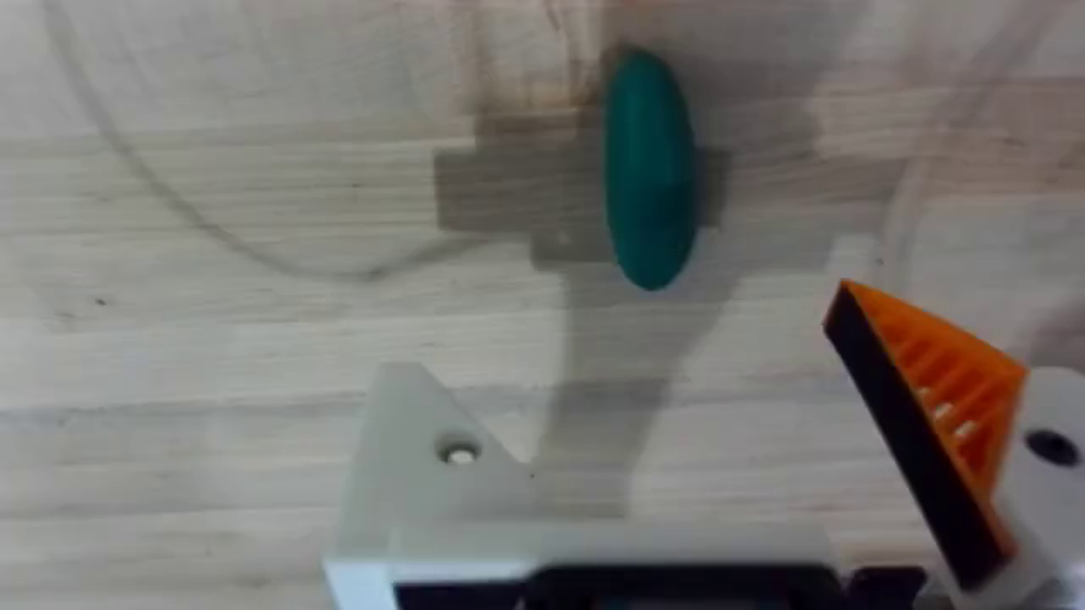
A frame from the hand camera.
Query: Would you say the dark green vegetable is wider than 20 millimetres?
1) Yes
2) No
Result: 1)
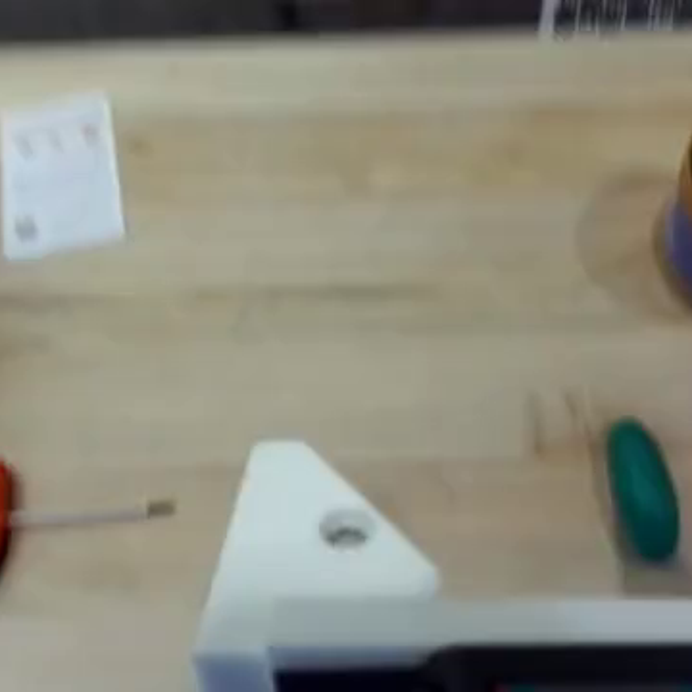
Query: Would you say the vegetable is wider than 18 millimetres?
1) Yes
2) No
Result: 1)
